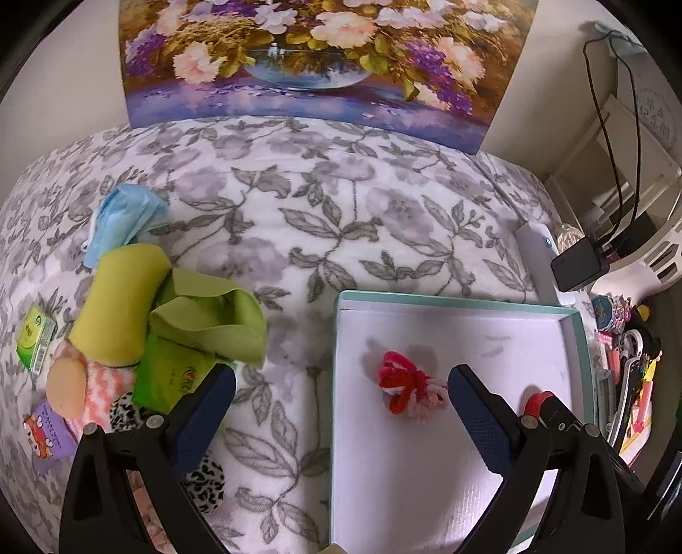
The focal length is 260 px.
### For this image, determine the depth of pixel column 487, row 448. Tell me briefly.
In this image, the depth of pixel column 487, row 448 is roughly 6.8 centimetres.

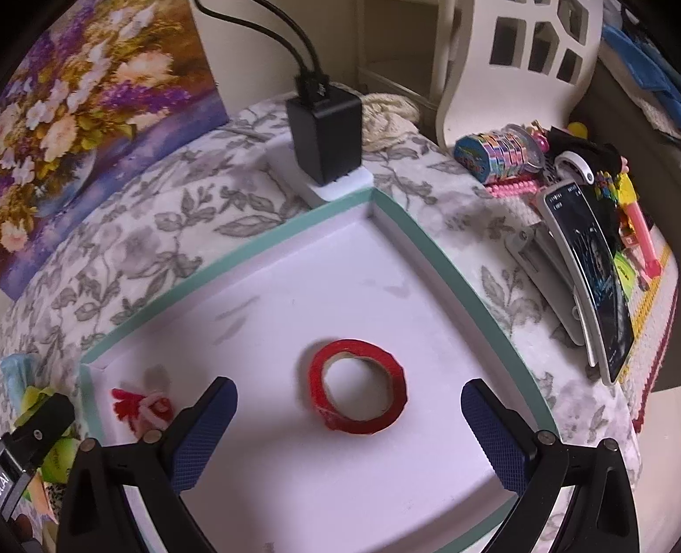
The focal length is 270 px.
### For this image, determine the depth of pixel column 405, row 224. Tell me briefly.
In this image, the depth of pixel column 405, row 224 is roughly 18.2 centimetres.

